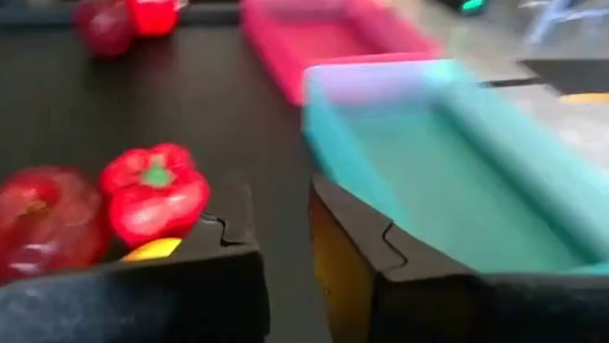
Give your best guess for how wide the pepper is.
Approx. 6.5 centimetres
Checking: how far is the pepper from my camera right now?
Approx. 24.7 centimetres
